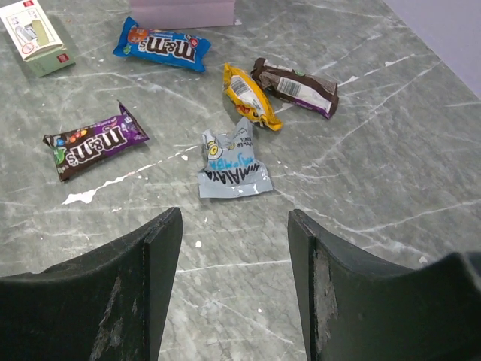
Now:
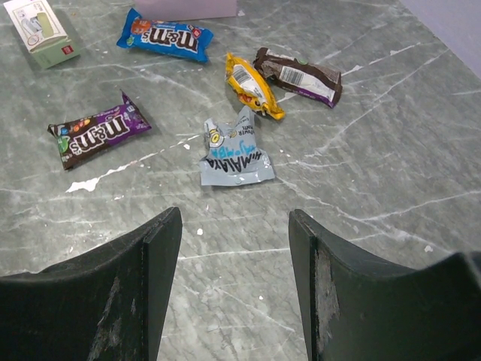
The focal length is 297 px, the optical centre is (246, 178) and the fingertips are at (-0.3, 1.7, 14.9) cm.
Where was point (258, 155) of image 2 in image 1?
[256, 167]
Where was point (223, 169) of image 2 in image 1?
[222, 181]
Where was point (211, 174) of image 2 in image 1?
[209, 185]
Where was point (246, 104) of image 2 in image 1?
[244, 115]
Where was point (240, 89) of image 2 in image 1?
[238, 100]
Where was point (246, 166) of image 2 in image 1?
[245, 178]
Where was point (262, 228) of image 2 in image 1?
[260, 240]
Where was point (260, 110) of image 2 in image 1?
[258, 121]
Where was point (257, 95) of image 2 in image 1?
[255, 106]
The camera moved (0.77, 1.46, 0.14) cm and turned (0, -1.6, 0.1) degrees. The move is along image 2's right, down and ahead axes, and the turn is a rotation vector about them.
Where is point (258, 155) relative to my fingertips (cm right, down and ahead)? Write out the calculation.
Same point in image 1: (256, 167)
Lens distortion: small
Without the rotation = (256, 167) rotated by (0, 1.6, -0.1) degrees = (264, 167)
Shift in y = 167 - 155 = 12 px
Pixels from centre = 167 - 178 = -11 px
Depth = (focal length · move down - pixels from centre · move ahead) / shift = (297 · 1.46 - (-11) · 0.14) / 12 = (433.62 - (-1.54)) / 12 = 435.16 / 12 = 36.3 cm
Right of the camera = (x - centre x) · depth / focal length = (258 - 246) · 36.3 / 297 = 1.5 cm
Down from the camera = (y - centre y) · depth / focal length = (155 - 178) · 36.3 / 297 = -2.8 cm
Offset = (right, down, depth) - fingertips = (1.5, -2.8, 36.3) - (-0.3, 1.7, 14.9) = (1.8, -4.5, 21.4) cm
If I closed now, would that point be between the fingertips? no
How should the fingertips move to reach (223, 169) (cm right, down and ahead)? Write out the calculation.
Same point in image 1: (222, 181)
Lens distortion: small
Without the rotation = (222, 181) rotated by (0, 1.6, -0.1) degrees = (230, 181)
Shift in y = 181 - 169 = 12 px
Pixels from centre = 181 - 178 = 3 px
Depth = (focal length · move down - pixels from centre · move ahead) / shift = (297 · 1.46 - 3 · 0.14) / 12 = (433.62 - 0.42) / 12 = 433.2 / 12 = 36.1 cm
Right of the camera = (x - centre x) · depth / focal length = (223 - 246) · 36.1 / 297 = -2.8 cm
Down from the camera = (y - centre y) · depth / focal length = (169 - 178) · 36.1 / 297 = -1.1 cm
Offset = (right, down, depth) - fingertips = (-2.8, -1.1, 36.1) - (-0.3, 1.7, 14.9) = (-2.5, -2.8, 21.2) cm
If I closed now, would that point be between the fingertips? no
